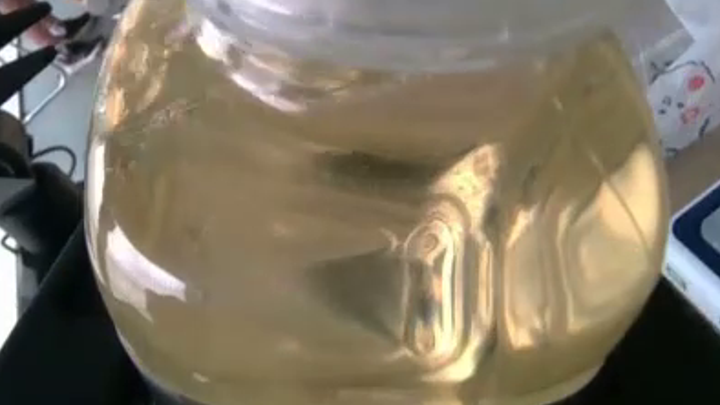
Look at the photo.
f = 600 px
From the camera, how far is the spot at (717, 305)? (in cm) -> ~41.5 centimetres.
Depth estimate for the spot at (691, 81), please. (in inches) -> ~17.7 inches.
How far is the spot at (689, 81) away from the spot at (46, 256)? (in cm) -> ~58.3 centimetres.
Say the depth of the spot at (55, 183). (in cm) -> ~56.7 centimetres.
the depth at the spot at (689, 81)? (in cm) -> ~45.0 centimetres.
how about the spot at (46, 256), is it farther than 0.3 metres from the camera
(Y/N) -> Y.
